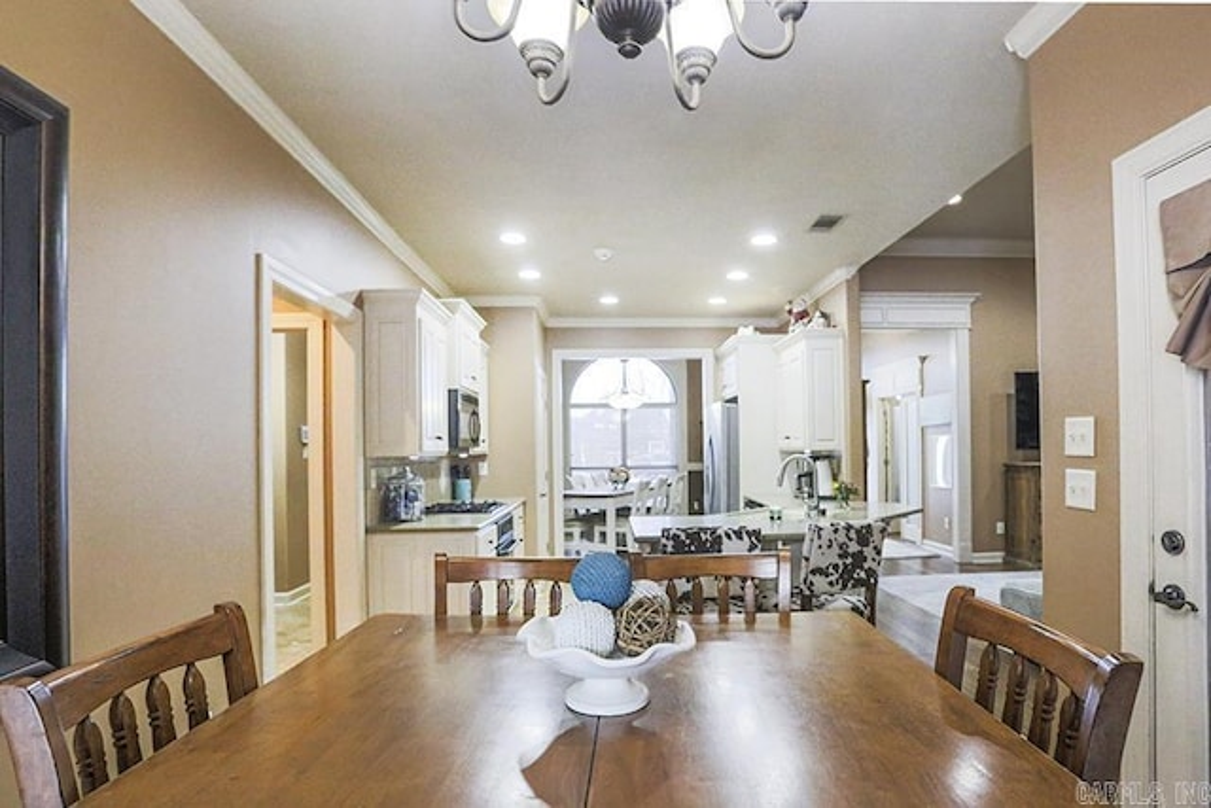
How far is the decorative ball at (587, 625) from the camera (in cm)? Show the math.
Edges: (552, 628), (615, 628)
Physical span ~ 10.5 cm
Span in the image = 615 - 552 = 63 px
Focal length ~ 710 px
Distance from the camera = focal length * physical span / span in the image = 710 * 10.5 / 63 = 118.3 cm
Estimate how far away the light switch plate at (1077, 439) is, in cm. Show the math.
Edges: (1079, 415), (1079, 457)
Physical span ~ 12.2 cm
Span in the image = 457 - 415 = 42 px
Distance from the camera = focal length * physical span / span in the image = 710 * 12.2 / 42 = 206.2 cm
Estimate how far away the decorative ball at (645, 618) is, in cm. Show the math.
Edges: (639, 580), (639, 655)
Physical span ~ 12.2 cm
Span in the image = 655 - 580 = 75 px
Distance from the camera = focal length * physical span / span in the image = 710 * 12.2 / 75 = 115.5 cm
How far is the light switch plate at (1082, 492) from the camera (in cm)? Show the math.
Edges: (1080, 468), (1080, 510)
Physical span ~ 12.2 cm
Span in the image = 510 - 468 = 42 px
Distance from the camera = focal length * physical span / span in the image = 710 * 12.2 / 42 = 206.2 cm
